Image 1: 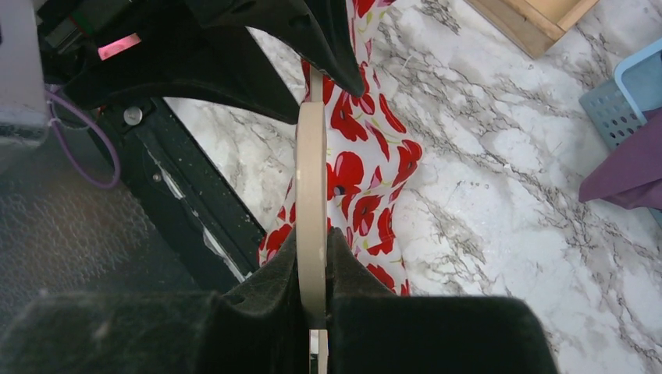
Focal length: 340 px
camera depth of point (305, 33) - 13.4 centimeters
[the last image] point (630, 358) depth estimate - 41.9 centimeters
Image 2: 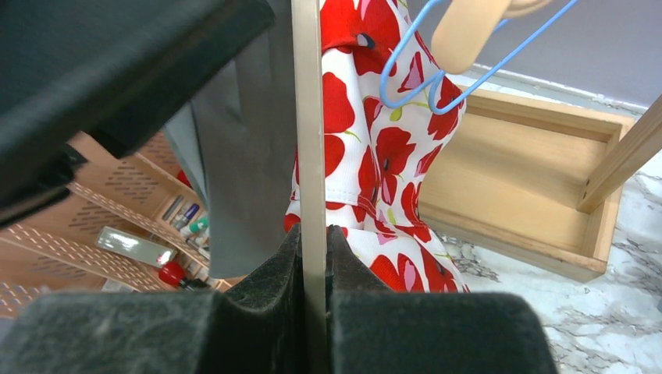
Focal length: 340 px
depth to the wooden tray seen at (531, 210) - 48.7 centimeters
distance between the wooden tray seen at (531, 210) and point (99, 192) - 65.8 centimeters
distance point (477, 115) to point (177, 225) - 57.0 centimeters
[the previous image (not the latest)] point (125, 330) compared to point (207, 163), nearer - point (125, 330)
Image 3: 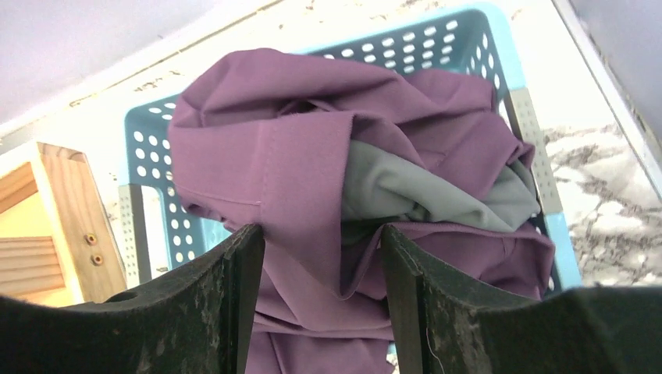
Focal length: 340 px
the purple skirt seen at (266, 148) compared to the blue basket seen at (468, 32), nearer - the purple skirt
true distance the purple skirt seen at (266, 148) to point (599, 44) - 31.7 centimeters
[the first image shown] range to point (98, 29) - 10.4 centimeters
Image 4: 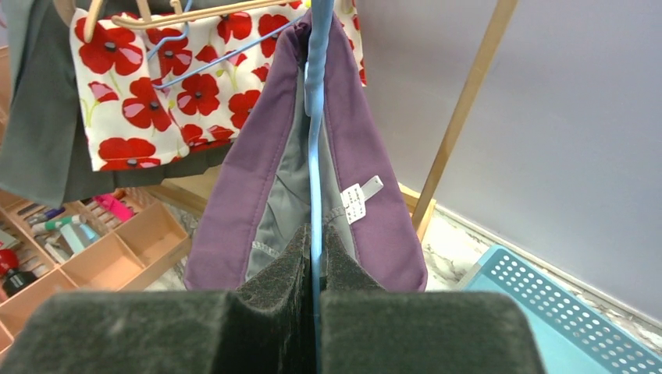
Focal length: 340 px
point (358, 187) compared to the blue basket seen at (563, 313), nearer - point (358, 187)
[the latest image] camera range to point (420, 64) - 57.8 centimeters
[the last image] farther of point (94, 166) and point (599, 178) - point (599, 178)
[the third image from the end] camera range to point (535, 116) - 52.5 centimeters
